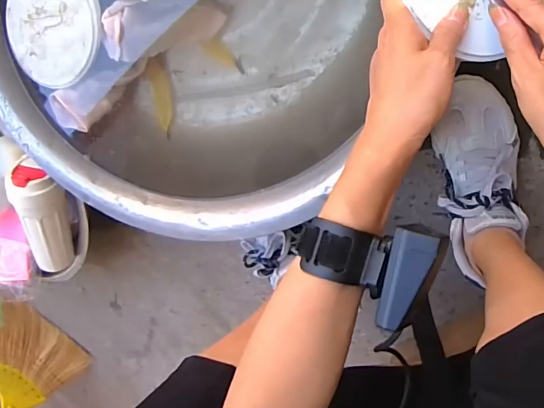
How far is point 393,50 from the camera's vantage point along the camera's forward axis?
289 millimetres

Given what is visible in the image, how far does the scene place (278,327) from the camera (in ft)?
0.948

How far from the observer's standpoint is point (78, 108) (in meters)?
0.490

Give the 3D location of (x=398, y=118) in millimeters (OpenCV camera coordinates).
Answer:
(80, -55, 284)

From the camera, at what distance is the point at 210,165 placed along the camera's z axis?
0.614m

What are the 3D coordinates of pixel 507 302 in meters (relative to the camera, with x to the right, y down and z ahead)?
(0.178, 0.080, 0.317)

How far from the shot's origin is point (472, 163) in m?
0.445

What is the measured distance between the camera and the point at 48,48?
1.498ft

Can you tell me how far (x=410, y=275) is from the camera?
27.7cm

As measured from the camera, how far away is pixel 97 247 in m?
0.771

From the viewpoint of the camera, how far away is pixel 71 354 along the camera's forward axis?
94.4 cm

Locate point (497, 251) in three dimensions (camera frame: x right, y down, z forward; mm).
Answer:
(205, 47, 386)
